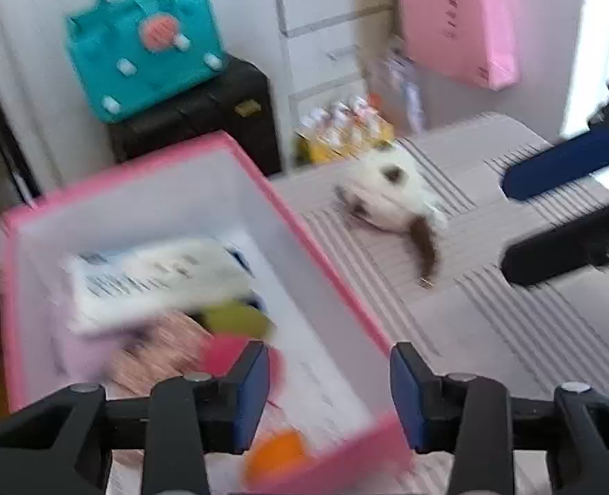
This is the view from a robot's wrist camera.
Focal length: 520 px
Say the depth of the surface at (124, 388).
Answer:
13 inches
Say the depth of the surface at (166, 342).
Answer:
13 inches
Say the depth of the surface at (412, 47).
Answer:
45 inches
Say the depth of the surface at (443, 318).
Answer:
15 inches
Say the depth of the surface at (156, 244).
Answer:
17 inches
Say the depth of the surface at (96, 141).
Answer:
44 inches
